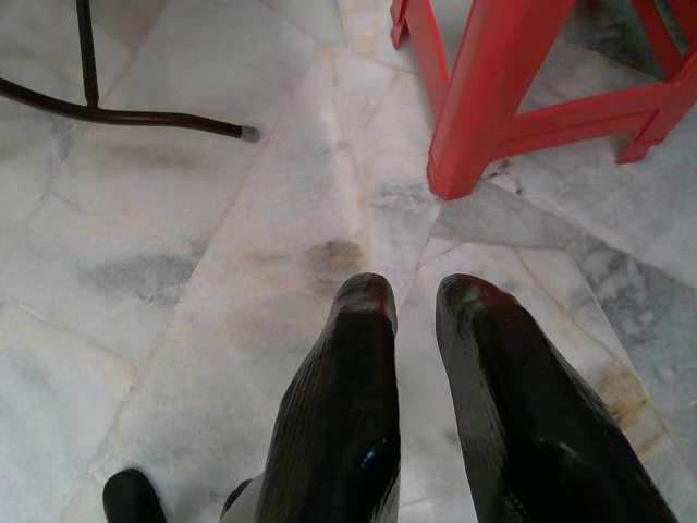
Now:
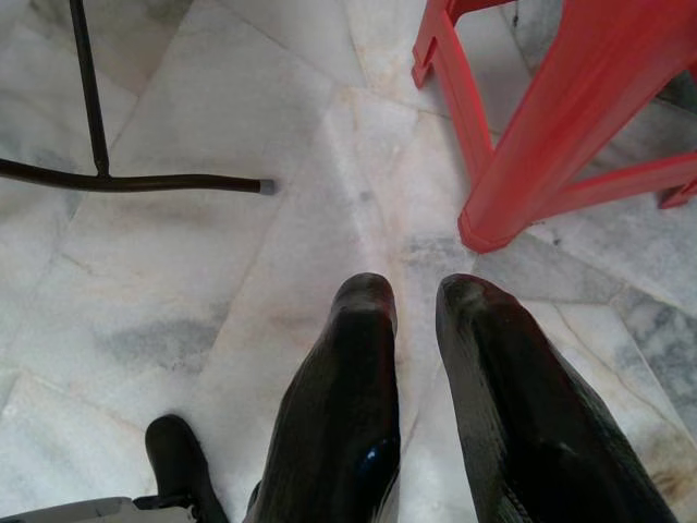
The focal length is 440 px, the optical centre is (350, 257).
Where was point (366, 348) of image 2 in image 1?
on the gripper
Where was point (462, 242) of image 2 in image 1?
[429, 189]
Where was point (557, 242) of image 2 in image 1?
[519, 191]
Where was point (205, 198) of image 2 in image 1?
[190, 144]
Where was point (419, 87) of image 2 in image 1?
[397, 48]
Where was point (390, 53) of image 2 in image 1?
[371, 17]
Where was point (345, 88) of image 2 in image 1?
[327, 48]
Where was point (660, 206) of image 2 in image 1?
[618, 161]
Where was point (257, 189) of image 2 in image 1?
[239, 134]
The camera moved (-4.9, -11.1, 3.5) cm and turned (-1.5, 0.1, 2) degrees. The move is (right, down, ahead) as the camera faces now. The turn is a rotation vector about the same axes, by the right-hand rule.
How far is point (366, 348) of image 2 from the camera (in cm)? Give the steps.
Match in image 1: it moves with the camera, so can't triangulate
Depth by eye ≈ 6.7 cm
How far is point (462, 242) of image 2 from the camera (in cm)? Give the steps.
Match in image 1: (429, 189)
Lens distortion: small
Corrected for the turn = (429, 189) rotated by (1.5, -0.1, -2) degrees = (426, 174)
Parallax in y = 174 - 242 = -68 px
Pixels from centre = 174 - 257 = -83 px
Depth = (focal length * move down - pixels from centre * move ahead) / parallax = (440 * (-11.1) - (-83) * 3.5) / (-68) = (-4884 - (-290.5)) / (-68) = -4593.5 / (-68) = 67.6 cm
